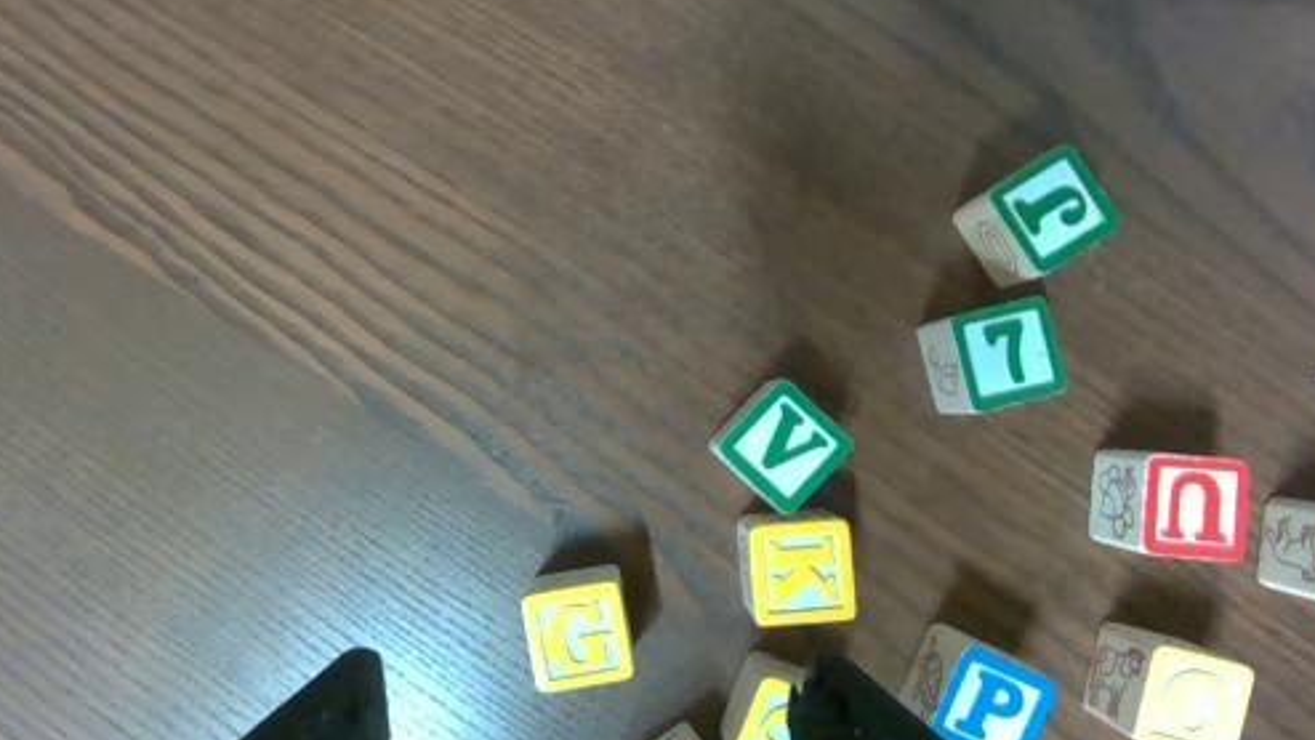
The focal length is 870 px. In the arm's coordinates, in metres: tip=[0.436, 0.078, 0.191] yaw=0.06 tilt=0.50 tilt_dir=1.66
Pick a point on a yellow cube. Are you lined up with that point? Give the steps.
Yellow cube: pixel (573, 602)
Where the gripper would land: (590, 524)
Gap right in the picture ≈ -0.005 m
Gap up in the picture ≈ -0.021 m
Picture right, in the arm's axes = (cos(yaw), sin(yaw)) = (cos(0.06), sin(0.06)) = (0.998, 0.060)
Picture up, in the arm's axes = (-sin(yaw), cos(yaw)) = (-0.060, 0.998)
Move = gap right × picture right + gap up × picture up = -0.005 × (0.998, 0.060) + (-0.021) × (-0.060, 0.998) = (-0.004, -0.021) m
New position = tip + move = (0.436, 0.078) + (-0.004, -0.021) = (0.432, 0.057) m
Length of the move = √((-0.004)² + (-0.021)²) = 0.021 m
Lined up (within 0.02 m)? 0.021 ≥ 0.02, so no
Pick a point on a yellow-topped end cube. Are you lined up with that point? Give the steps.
Yellow-topped end cube: pixel (1196, 698)
Where the gripper would land: (590, 524)
Gap right in the picture ≈ 0.180 m
Gap up in the picture ≈ -0.047 m
Picture right, in the arm's axes = (cos(yaw), sin(yaw)) = (cos(0.06), sin(0.06)) = (0.998, 0.060)
Picture up, in the arm's axes = (-sin(yaw), cos(yaw)) = (-0.060, 0.998)
Move = gap right × picture right + gap up × picture up = 0.180 × (0.998, 0.060) + (-0.047) × (-0.060, 0.998) = (0.182, -0.036) m
New position = tip + move = (0.436, 0.078) + (0.182, -0.036) = (0.618, 0.042) m
Length of the move = √(0.182² + (-0.036)²) = 0.186 m
Lined up (within 0.02 m)? 0.186 ≥ 0.02, so no
